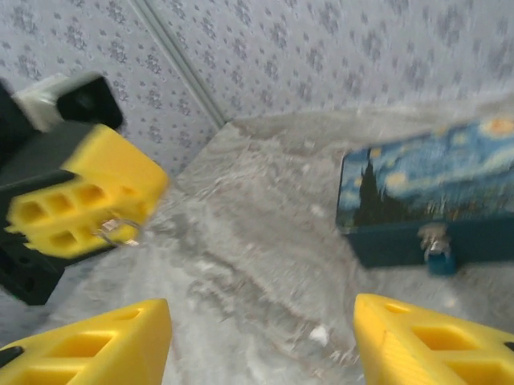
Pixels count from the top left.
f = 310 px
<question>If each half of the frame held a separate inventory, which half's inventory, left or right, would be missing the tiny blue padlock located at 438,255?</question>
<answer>left</answer>
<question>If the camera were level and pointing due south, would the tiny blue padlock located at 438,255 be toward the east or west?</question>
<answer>west</answer>
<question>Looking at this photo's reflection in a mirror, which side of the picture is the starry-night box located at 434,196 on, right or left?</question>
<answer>left</answer>
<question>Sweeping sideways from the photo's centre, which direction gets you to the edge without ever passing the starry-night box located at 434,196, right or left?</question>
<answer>left</answer>
